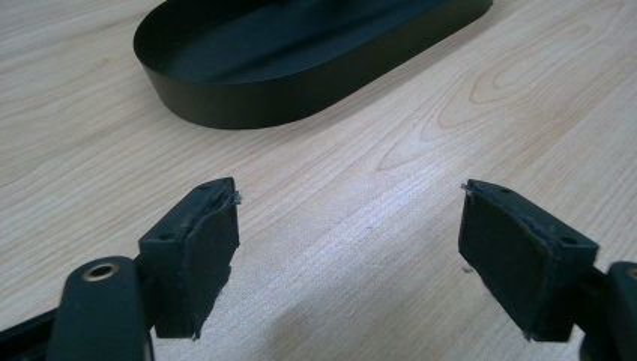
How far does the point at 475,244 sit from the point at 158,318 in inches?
3.21

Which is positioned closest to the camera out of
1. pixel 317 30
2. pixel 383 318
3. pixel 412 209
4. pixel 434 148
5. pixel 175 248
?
pixel 175 248

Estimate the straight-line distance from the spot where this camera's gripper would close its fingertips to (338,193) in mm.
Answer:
41

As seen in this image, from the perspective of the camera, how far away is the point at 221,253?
0.09 m

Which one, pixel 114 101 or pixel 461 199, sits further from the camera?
pixel 114 101

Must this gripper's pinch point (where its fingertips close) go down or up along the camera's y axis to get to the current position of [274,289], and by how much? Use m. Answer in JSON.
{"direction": "down", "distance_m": 0.035}

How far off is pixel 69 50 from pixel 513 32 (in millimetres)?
343

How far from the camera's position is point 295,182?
16.0 centimetres

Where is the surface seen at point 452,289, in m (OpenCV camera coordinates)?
(0.051, 0.041, 0.122)

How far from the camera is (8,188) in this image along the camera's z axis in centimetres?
17.2

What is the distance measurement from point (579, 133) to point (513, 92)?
0.04 metres

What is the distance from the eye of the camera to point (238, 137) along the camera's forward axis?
0.18 metres

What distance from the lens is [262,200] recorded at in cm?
15.5

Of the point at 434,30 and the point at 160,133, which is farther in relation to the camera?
the point at 434,30

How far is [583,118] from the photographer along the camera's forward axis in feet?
0.56

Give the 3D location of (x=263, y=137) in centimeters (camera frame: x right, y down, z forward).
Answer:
(-3.1, -2.4, 18.2)

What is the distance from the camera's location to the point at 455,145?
0.550 ft

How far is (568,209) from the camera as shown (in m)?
0.14

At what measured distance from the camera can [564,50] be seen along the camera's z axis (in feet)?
0.70

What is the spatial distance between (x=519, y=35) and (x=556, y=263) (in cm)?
22.4

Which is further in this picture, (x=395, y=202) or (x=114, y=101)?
(x=114, y=101)

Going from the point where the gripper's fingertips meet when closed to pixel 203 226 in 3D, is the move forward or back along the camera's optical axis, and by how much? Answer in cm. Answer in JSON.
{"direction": "back", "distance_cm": 3.8}

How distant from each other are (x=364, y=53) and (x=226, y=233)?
14.1 centimetres

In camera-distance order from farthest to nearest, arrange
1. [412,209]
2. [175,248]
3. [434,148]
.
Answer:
[434,148] → [412,209] → [175,248]

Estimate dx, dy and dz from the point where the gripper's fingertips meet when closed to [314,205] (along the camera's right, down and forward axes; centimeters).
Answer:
(-1.1, 0.4, 3.7)

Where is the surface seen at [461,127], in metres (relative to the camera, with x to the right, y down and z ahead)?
(0.077, -0.029, 0.175)

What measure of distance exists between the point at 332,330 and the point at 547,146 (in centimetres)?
13.8
